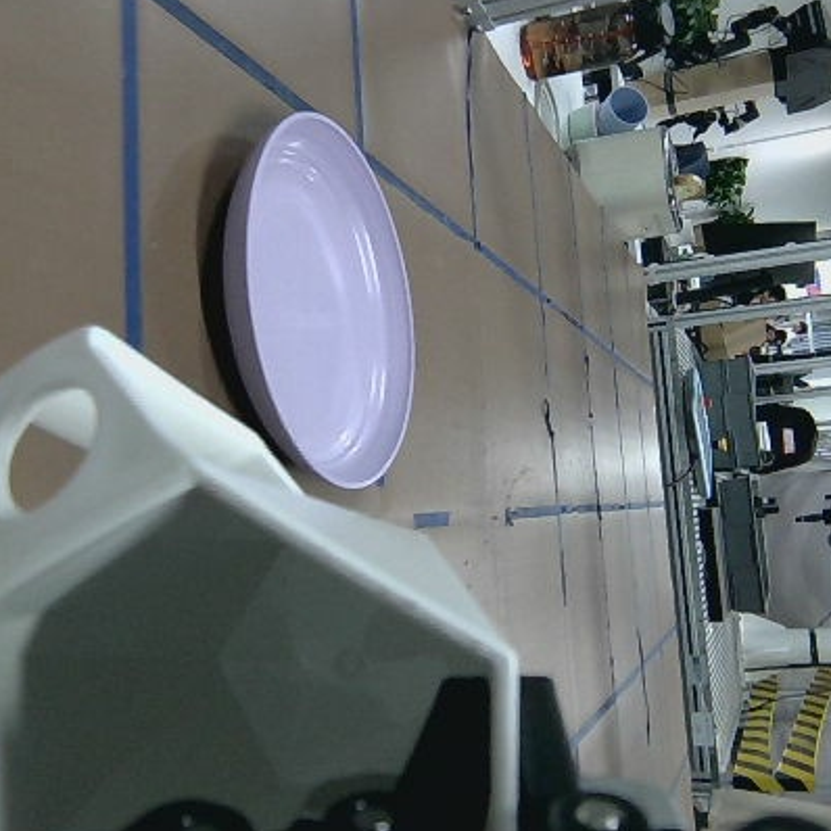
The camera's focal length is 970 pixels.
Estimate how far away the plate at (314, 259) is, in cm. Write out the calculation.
Actual span ≈ 18.8 cm
Opposite edges: (291, 117), (343, 484)
Span in the image = √((343 − 291)² + (484 − 117)²) = 371 px
Depth = focal length × actual span / span in the image = 970 × 18.8 / 371 = 49.2 cm
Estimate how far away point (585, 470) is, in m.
1.211
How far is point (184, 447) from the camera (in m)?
0.158
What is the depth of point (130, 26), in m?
0.405
